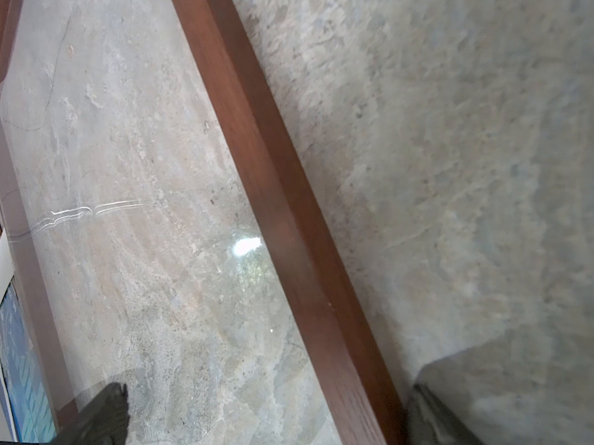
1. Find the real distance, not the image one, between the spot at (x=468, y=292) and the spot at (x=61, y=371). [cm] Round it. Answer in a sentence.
The vector from the spot at (x=468, y=292) to the spot at (x=61, y=371) has a length of 36 cm.
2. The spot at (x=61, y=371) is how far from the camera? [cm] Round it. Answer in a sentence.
The z-distance from the camera to the spot at (x=61, y=371) is 29 cm.
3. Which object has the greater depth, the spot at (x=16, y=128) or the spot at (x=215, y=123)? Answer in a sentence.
Of the spot at (x=16, y=128) and the spot at (x=215, y=123), the more remote from the camera is the spot at (x=16, y=128).
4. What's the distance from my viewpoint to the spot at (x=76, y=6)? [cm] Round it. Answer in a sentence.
The distance between the camera and the spot at (x=76, y=6) comes out to 19 cm.
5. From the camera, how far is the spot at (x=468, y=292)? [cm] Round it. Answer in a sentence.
The camera is separated from the spot at (x=468, y=292) by 9 cm.
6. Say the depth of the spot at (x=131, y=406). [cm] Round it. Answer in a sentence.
Measured from the camera, the spot at (x=131, y=406) is 21 cm away.
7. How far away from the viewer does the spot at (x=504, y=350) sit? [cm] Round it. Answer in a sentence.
Along the camera's viewing axis, the spot at (x=504, y=350) is 9 cm out.
